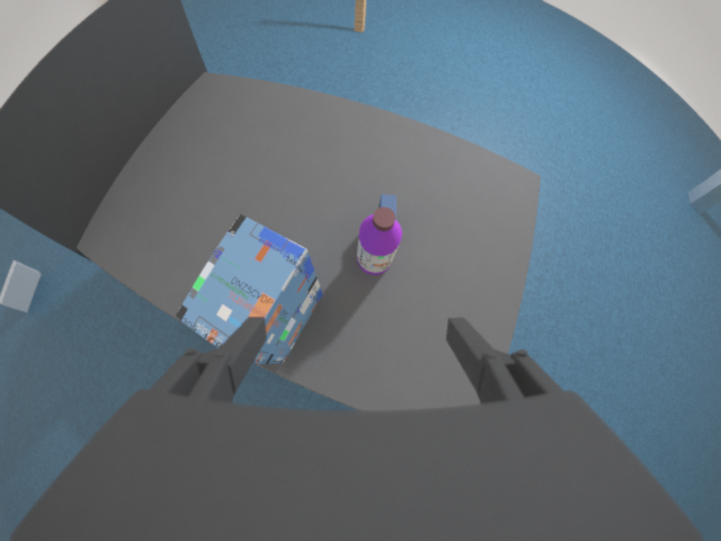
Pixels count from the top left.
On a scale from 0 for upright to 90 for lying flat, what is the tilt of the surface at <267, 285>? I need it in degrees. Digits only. 90
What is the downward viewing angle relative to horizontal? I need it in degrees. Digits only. 73
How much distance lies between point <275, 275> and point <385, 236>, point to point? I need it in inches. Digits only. 6.7
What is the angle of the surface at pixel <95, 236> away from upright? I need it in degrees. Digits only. 90
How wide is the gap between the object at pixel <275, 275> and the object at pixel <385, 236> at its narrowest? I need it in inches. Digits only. 3.2
